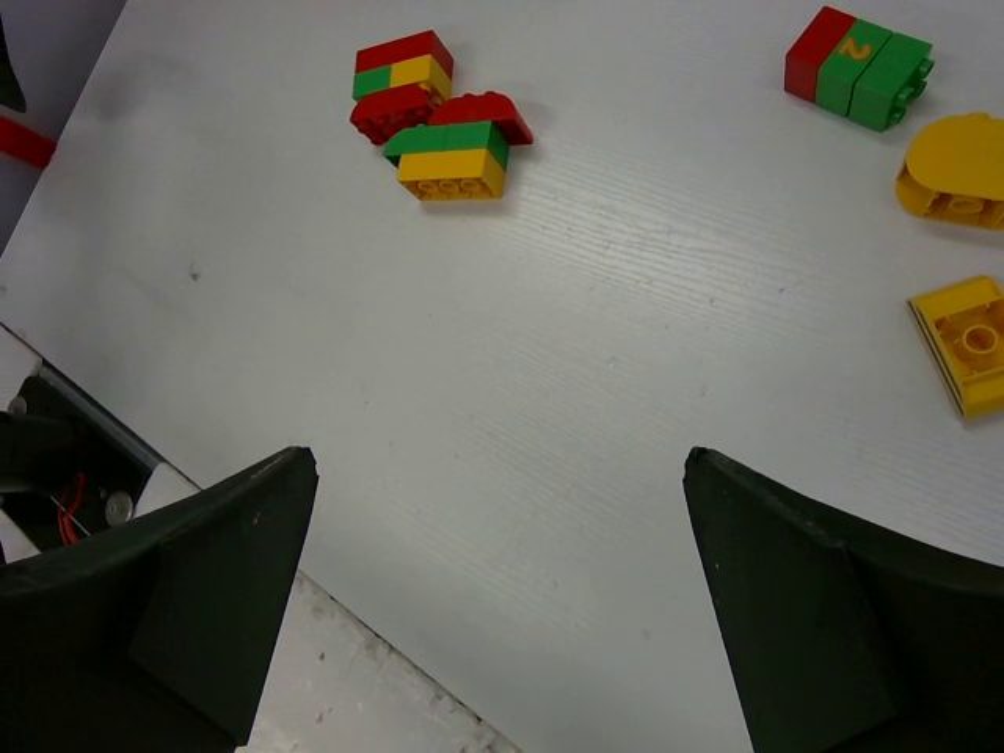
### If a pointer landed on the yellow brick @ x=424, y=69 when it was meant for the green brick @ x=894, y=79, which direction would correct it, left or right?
right

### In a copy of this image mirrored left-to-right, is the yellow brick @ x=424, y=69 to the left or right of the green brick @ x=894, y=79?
right

